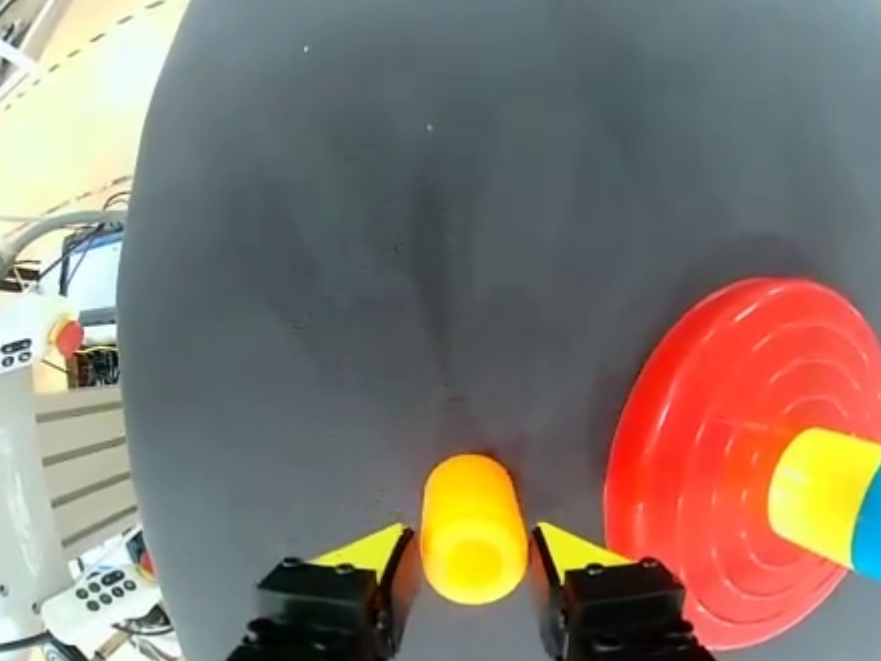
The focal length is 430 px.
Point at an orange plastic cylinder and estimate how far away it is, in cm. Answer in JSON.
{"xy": [469, 521], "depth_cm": 9.7}
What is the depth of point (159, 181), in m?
0.133
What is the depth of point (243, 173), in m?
0.137
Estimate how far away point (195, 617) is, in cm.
14.6
